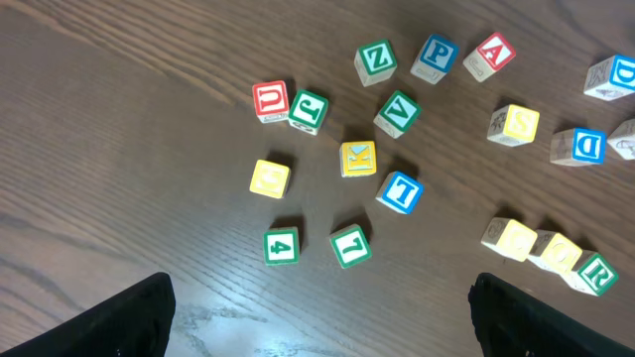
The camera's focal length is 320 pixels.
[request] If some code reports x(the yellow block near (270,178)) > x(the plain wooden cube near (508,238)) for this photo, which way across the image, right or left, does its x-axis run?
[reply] Left.
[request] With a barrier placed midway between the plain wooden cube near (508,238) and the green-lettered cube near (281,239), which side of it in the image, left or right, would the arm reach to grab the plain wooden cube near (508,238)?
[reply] Right.
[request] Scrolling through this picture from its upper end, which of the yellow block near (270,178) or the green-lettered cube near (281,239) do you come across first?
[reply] The yellow block.
